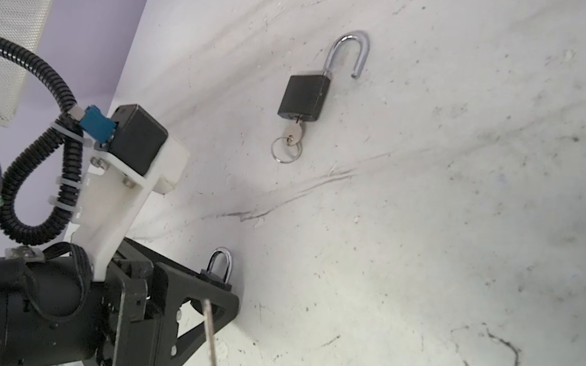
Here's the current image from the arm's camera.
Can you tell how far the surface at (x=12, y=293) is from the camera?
14.5 centimetres
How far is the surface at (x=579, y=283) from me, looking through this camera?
15.9 centimetres
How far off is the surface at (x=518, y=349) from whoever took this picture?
16.1 centimetres
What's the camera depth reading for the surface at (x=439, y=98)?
21.5 centimetres
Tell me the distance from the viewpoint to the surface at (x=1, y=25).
33.7 centimetres
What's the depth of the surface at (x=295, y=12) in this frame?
31.1 centimetres
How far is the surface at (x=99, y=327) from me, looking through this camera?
17.3 centimetres
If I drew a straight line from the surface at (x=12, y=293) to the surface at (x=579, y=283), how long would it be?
24.1 centimetres
